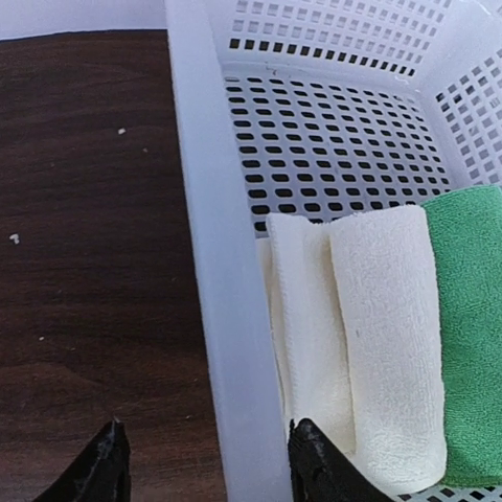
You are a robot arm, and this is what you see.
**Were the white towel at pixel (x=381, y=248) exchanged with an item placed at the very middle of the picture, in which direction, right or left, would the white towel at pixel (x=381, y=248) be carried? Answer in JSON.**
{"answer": "left"}

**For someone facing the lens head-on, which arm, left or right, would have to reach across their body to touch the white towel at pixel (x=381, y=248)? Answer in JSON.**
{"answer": "right"}

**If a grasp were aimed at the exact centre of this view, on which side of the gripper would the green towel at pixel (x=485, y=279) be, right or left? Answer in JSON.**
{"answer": "right"}

